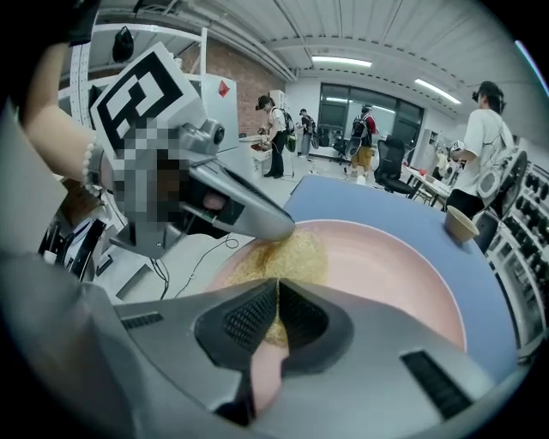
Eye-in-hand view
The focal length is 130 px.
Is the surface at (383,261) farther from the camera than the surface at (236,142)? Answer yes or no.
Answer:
no
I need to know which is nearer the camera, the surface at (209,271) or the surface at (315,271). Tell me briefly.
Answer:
The surface at (315,271) is closest.
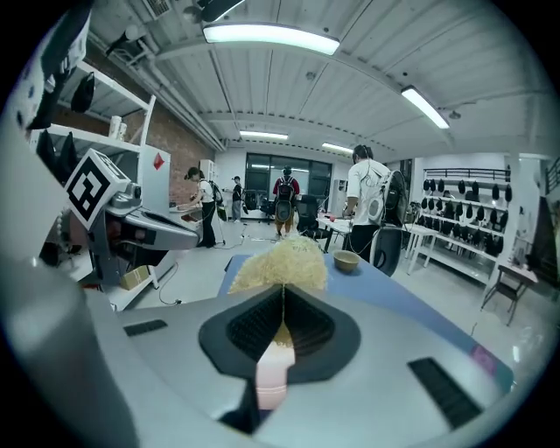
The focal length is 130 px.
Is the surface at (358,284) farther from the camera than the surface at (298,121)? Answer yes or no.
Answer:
no
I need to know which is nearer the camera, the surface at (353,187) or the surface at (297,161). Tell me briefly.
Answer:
The surface at (353,187) is closest.
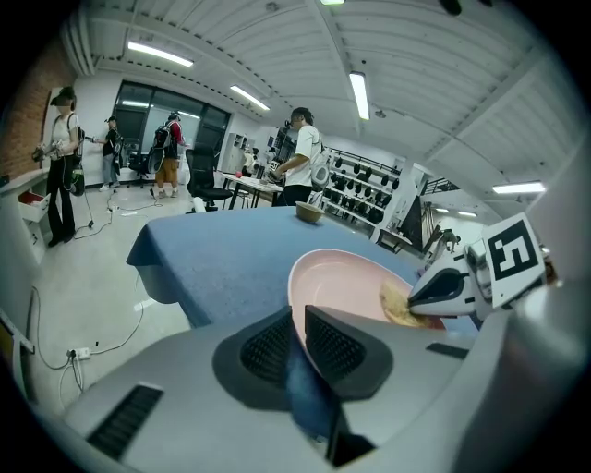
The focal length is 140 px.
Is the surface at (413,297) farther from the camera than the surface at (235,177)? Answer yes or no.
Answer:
no
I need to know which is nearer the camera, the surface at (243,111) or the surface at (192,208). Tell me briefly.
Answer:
The surface at (192,208) is closest.
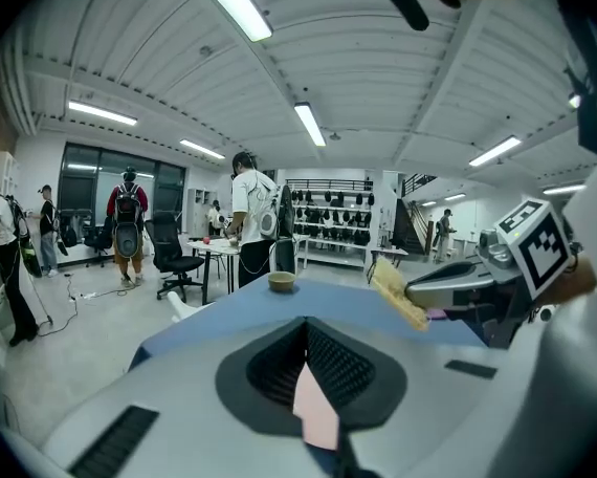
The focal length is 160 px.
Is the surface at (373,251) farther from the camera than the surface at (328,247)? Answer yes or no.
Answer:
no
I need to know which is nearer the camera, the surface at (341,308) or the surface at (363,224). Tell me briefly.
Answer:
The surface at (341,308) is closest.
